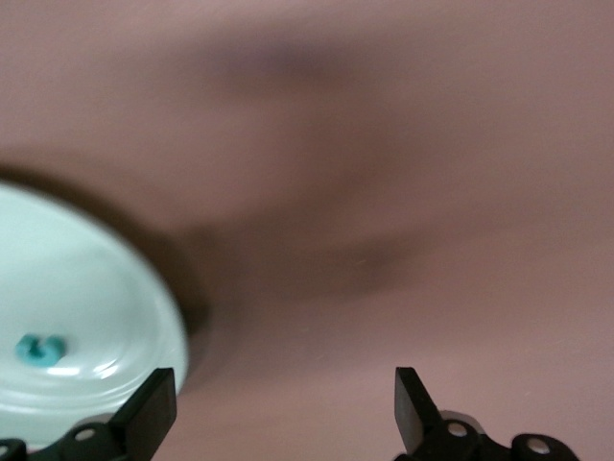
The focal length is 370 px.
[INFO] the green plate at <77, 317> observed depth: 22.6 cm.
